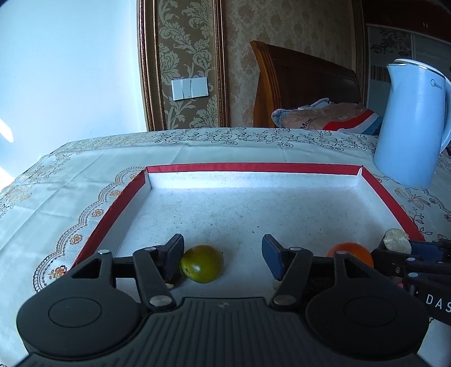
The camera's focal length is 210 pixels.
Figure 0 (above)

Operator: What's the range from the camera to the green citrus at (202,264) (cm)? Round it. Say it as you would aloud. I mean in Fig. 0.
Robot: fifteen centimetres
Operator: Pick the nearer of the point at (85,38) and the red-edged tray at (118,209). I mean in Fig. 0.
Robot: the red-edged tray at (118,209)
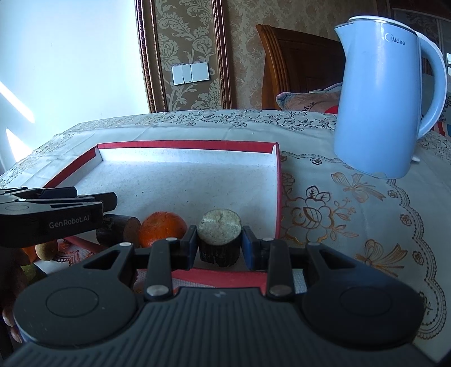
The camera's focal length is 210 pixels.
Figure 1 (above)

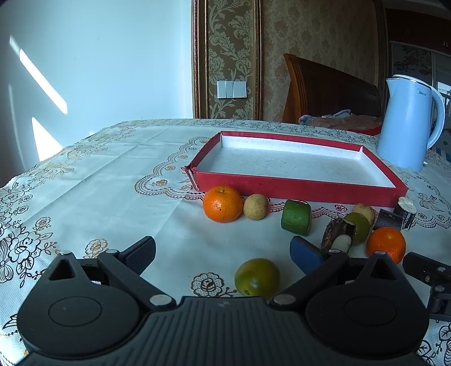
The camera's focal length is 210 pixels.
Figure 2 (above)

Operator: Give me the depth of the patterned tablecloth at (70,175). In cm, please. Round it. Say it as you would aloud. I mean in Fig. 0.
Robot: thirty-six centimetres
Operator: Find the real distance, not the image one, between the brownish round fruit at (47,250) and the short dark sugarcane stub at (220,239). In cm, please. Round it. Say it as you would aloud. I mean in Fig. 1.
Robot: nineteen centimetres
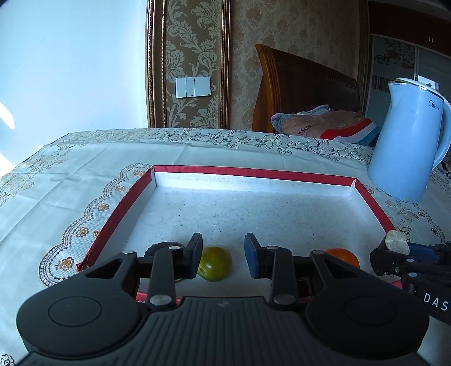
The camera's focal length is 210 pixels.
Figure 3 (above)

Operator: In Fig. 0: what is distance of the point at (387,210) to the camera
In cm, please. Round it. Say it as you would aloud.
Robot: twenty centimetres
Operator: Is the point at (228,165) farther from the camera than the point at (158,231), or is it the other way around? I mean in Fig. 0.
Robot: the point at (228,165)
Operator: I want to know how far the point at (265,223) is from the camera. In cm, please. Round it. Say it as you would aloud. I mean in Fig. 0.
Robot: twenty-two centimetres
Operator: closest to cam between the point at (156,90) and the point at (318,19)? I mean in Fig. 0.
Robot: the point at (156,90)
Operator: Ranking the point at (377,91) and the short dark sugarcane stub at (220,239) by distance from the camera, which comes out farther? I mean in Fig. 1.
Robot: the point at (377,91)
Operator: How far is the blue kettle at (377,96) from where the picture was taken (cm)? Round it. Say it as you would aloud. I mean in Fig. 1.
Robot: twenty-one centimetres
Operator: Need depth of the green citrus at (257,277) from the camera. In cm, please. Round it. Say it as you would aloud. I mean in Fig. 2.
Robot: thirteen centimetres
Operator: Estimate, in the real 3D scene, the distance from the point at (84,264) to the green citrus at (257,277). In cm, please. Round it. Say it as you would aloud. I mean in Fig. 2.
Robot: eleven centimetres
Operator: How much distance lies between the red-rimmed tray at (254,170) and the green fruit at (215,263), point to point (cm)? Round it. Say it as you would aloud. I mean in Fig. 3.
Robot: sixteen centimetres
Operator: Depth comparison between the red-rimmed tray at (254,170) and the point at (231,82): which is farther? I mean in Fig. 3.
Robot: the point at (231,82)
